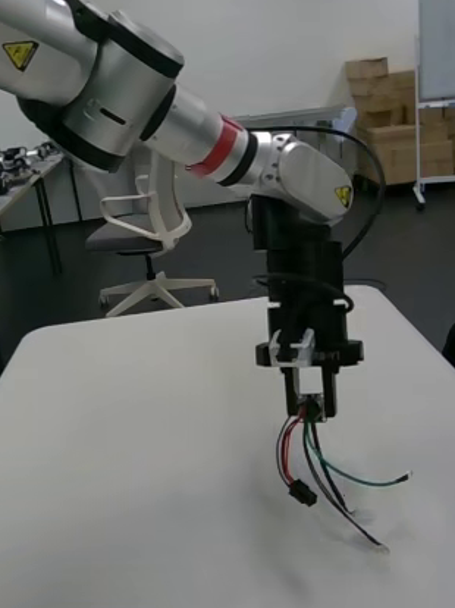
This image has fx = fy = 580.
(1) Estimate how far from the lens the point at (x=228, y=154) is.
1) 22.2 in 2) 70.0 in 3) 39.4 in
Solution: 1) 22.2 in
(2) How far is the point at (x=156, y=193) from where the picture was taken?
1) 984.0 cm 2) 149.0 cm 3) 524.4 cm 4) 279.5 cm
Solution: 4) 279.5 cm
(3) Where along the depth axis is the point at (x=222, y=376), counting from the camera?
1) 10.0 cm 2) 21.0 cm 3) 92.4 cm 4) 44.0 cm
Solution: 3) 92.4 cm
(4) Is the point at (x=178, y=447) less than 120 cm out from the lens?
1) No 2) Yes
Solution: 2) Yes
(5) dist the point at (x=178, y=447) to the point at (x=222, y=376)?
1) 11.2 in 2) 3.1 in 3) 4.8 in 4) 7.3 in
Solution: 4) 7.3 in
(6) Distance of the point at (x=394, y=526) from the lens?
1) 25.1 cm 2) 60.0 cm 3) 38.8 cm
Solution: 2) 60.0 cm
